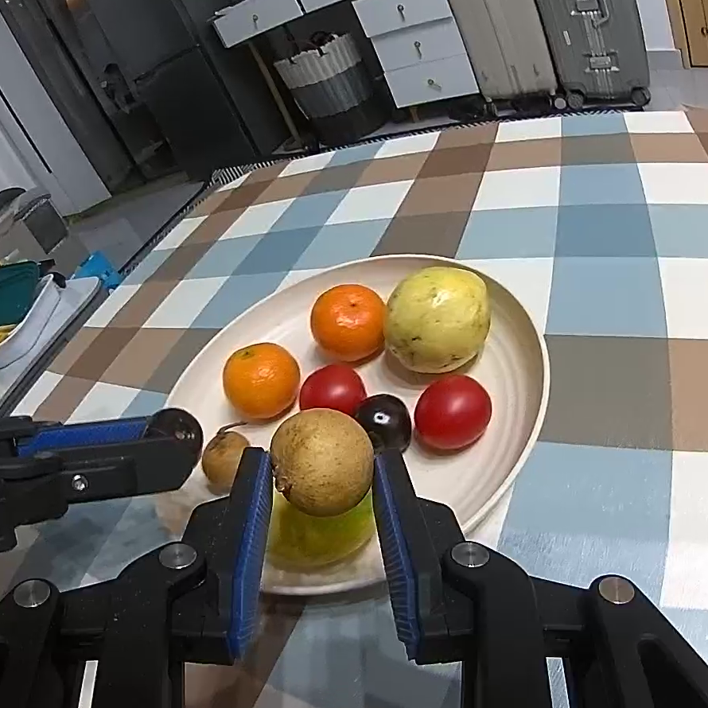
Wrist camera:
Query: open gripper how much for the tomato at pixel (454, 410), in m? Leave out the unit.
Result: 0.033
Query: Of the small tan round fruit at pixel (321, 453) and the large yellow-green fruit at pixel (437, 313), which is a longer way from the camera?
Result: large yellow-green fruit
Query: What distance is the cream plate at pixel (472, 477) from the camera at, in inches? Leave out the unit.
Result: 7.7
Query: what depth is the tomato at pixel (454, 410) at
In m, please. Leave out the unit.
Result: 0.197
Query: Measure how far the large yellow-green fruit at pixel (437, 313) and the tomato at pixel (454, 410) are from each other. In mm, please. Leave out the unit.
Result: 46
